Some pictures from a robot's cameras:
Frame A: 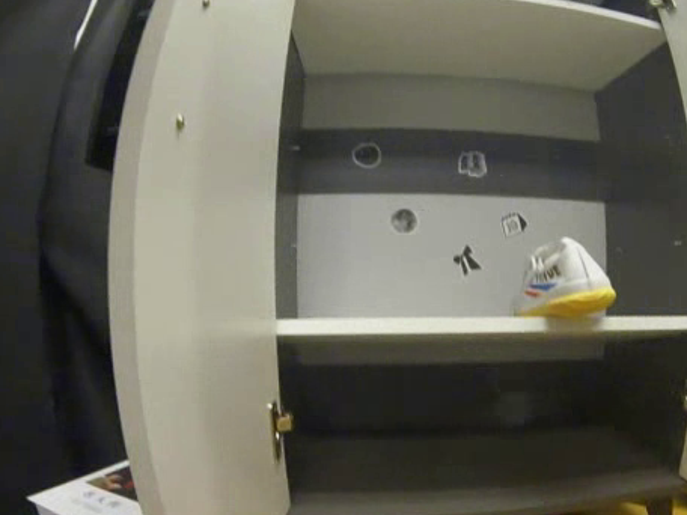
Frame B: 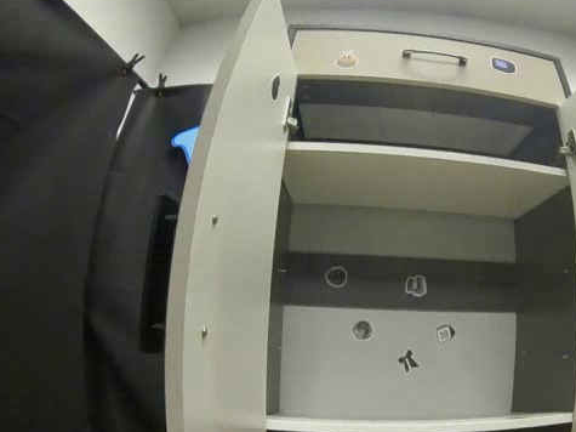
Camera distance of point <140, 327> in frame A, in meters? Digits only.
0.20
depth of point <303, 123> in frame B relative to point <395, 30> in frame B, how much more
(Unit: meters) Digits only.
0.13
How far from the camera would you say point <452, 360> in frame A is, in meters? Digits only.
0.63
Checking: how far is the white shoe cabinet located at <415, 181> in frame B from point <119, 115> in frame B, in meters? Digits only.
0.93
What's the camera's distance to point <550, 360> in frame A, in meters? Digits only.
0.61
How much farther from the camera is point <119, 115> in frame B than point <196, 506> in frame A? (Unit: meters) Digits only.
0.89
